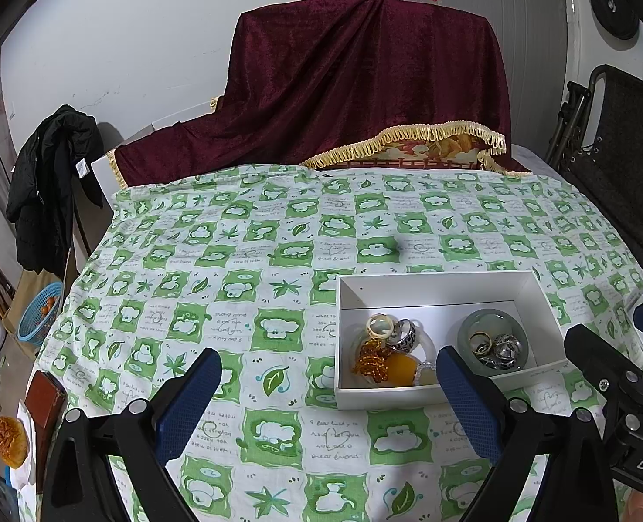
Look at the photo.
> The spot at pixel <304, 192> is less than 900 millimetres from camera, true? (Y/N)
Y
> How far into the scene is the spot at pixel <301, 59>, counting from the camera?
302 millimetres
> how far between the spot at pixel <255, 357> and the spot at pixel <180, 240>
219 millimetres
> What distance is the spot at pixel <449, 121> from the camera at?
349 millimetres
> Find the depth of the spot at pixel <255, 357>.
204 millimetres
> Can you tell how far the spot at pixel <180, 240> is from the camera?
333 millimetres
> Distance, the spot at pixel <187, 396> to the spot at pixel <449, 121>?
457 millimetres
